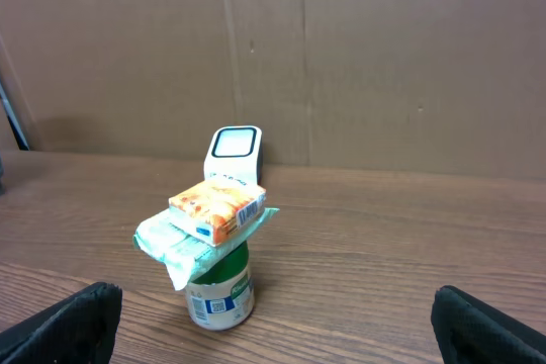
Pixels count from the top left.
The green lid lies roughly 20.2 cm from the fingertips.
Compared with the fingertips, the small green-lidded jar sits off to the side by 5.1 cm to the left.
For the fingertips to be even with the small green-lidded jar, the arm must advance 15.1 cm.
